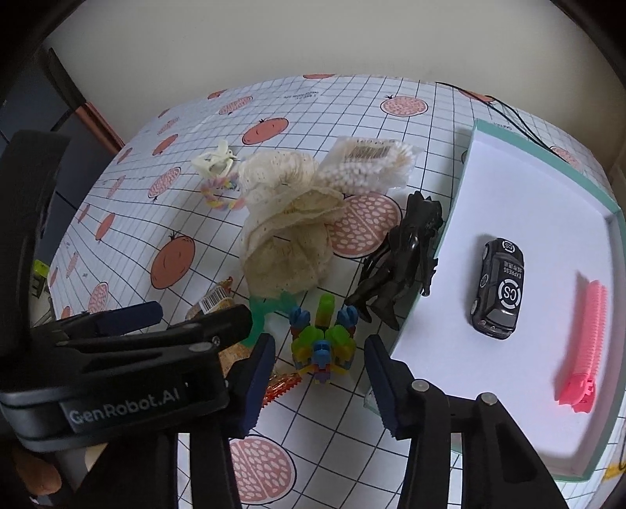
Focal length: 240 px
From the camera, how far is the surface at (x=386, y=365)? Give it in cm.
8.9 cm
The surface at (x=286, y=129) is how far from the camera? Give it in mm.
275 mm
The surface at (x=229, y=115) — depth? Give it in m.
0.350 m
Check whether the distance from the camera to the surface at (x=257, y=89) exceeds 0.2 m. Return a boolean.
true
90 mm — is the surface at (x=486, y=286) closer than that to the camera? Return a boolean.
false
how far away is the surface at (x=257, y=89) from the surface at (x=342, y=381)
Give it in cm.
53.3 cm
